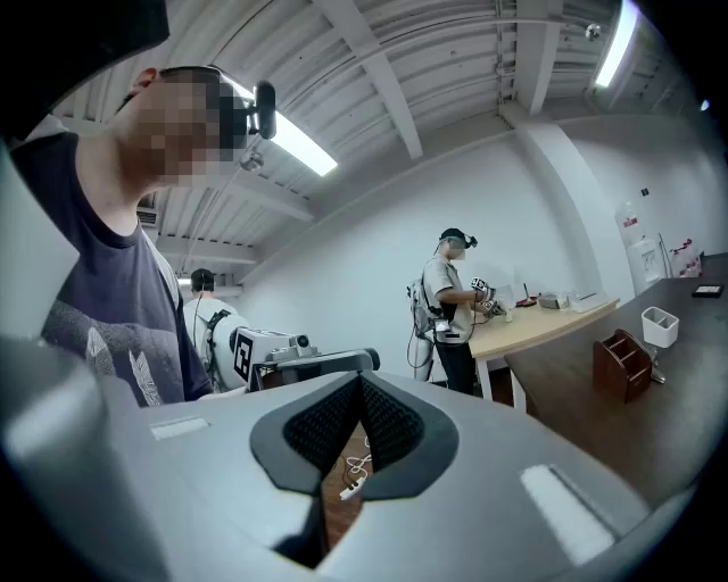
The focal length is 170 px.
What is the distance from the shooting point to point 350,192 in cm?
218.3

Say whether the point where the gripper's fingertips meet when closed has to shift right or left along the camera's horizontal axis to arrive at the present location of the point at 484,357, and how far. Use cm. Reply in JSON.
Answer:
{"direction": "right", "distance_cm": 68.1}

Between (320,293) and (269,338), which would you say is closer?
(269,338)

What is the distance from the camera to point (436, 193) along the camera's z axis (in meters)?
1.782

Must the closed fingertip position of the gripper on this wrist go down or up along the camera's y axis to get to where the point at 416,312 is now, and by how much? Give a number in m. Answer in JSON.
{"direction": "down", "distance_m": 0.142}

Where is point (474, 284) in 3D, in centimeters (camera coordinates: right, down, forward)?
(76.7, -2.4, 104.8)

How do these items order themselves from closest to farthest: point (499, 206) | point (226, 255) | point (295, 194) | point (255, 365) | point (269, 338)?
point (255, 365), point (269, 338), point (499, 206), point (295, 194), point (226, 255)

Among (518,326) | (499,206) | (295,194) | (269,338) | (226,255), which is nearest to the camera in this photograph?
(269,338)

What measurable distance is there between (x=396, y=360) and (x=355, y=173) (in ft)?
8.531

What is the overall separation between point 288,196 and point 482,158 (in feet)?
8.187

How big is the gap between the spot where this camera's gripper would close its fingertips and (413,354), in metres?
1.401

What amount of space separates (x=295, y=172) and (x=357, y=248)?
1293 mm

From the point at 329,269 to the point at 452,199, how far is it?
1878 millimetres

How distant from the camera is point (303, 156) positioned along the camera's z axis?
110.1 cm

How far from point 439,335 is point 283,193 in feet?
7.921

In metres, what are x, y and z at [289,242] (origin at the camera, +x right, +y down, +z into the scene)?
(-1.255, -0.788, 2.781)

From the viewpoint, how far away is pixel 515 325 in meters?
0.922

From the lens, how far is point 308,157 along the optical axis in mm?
1129

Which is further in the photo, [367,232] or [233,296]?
[233,296]

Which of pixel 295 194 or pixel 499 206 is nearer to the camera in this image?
pixel 499 206

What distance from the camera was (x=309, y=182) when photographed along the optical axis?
210.6cm

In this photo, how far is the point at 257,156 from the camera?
1.024 metres

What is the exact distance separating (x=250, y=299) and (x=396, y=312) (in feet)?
11.230

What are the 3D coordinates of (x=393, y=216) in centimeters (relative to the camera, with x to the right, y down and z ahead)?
(38.5, -90.3, 204.7)

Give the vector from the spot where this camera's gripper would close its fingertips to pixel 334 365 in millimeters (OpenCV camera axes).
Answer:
(-19, 21, 49)

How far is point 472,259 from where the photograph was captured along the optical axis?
1652 mm

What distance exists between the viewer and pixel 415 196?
74.64 inches
